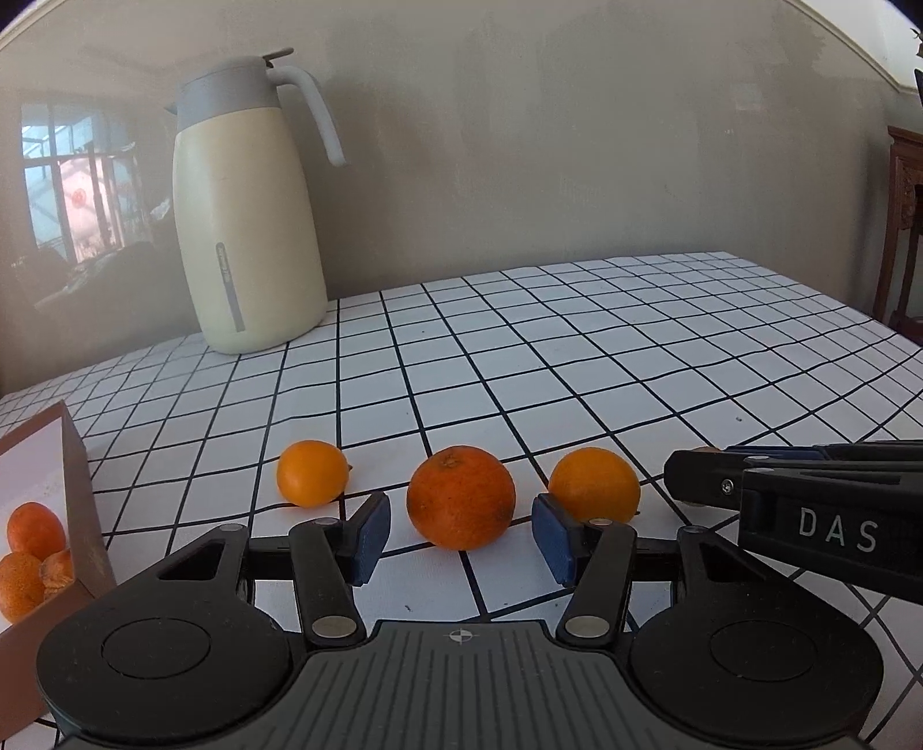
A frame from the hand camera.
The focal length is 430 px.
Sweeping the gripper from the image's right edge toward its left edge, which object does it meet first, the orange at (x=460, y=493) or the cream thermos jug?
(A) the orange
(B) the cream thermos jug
A
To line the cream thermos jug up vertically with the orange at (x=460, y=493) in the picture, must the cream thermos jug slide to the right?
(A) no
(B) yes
B
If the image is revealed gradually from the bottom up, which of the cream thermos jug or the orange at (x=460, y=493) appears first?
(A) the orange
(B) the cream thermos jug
A
